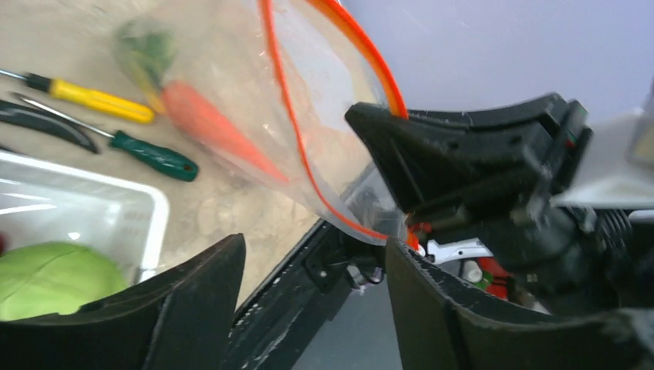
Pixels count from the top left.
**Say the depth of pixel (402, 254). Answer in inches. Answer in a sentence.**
The estimated depth of pixel (402, 254) from the camera is 4.5in.

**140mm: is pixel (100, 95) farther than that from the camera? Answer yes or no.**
Yes.

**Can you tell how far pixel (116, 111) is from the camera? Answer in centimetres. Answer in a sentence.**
In this image, the depth of pixel (116, 111) is roughly 31.6cm.

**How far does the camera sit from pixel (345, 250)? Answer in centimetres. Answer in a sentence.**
From where the picture was taken, pixel (345, 250) is about 53.1cm away.

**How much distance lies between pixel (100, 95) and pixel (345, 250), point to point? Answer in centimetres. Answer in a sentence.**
From pixel (100, 95) to pixel (345, 250) it is 37.7cm.

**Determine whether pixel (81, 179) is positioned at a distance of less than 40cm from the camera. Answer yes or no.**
Yes.

